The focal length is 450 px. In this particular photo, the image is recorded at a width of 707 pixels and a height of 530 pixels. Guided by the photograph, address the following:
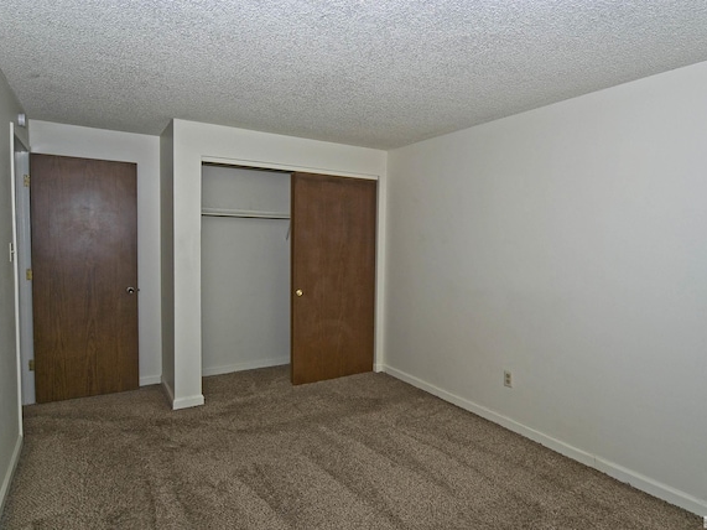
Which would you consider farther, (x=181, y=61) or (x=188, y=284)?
(x=188, y=284)

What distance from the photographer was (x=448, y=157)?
4.00m

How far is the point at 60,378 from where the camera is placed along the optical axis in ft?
13.1

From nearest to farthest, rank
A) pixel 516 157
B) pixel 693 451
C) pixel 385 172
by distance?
pixel 693 451, pixel 516 157, pixel 385 172

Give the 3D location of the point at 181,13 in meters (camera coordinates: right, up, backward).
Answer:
(-0.72, 1.06, -1.90)

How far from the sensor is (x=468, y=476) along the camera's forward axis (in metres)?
2.74

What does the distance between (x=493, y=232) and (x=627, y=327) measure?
1214 mm

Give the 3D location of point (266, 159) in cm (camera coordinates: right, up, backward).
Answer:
(-78, 96, -410)

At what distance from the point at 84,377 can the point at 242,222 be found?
2052mm

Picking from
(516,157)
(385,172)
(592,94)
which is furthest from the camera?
(385,172)

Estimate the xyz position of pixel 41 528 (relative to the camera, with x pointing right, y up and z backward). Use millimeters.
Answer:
(-1529, -1291, -2226)

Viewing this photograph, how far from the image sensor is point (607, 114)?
277cm

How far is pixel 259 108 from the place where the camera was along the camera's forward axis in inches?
130

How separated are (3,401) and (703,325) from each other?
3.83 meters

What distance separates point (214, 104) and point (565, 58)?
228cm

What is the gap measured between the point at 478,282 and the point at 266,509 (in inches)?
90.5

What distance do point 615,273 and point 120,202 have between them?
13.2 ft

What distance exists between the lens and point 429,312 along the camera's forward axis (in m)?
4.26

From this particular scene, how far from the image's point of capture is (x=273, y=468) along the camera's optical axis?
9.26 feet

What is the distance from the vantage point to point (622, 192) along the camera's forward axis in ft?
8.85

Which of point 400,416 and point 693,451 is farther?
point 400,416

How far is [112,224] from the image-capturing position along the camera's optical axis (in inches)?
162

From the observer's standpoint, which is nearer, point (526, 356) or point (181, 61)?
point (181, 61)
